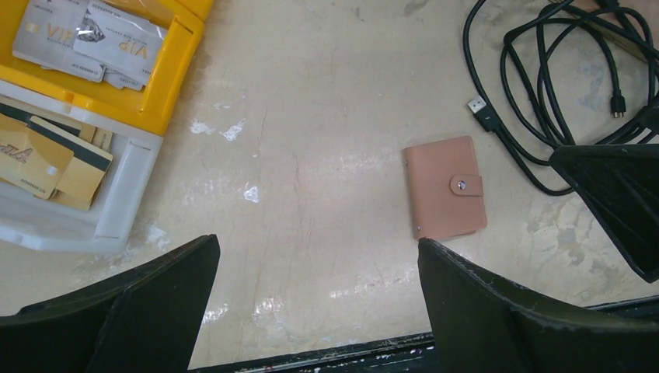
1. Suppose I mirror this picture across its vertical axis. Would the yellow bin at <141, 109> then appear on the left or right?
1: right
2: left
1
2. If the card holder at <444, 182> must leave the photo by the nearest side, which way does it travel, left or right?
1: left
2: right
2
